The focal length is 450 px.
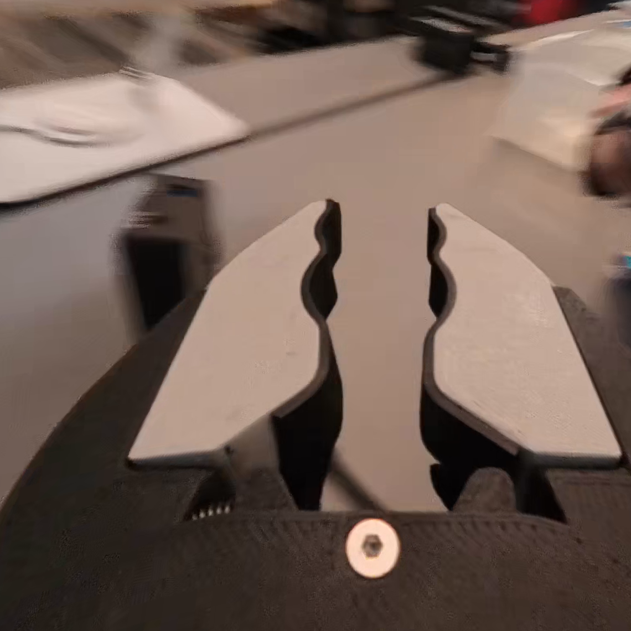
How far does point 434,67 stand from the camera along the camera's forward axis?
0.628 m

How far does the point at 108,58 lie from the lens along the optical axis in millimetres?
2207

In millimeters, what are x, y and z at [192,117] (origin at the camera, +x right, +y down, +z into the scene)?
(-121, -199, 440)

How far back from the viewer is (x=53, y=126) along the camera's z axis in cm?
39.4

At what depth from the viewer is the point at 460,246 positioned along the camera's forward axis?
0.330ft

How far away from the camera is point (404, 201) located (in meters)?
0.381

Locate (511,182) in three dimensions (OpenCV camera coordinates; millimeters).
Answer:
(202, -136, 419)

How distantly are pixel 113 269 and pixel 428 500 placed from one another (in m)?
0.231

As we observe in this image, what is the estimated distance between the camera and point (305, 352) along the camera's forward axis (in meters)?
0.082

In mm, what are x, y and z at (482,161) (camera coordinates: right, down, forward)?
(182, -167, 442)

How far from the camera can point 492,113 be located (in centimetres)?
53.2

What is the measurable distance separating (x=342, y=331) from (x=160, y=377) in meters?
0.205

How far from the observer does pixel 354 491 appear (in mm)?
223

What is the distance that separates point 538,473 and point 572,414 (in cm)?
1.1

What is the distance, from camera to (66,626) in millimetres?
55
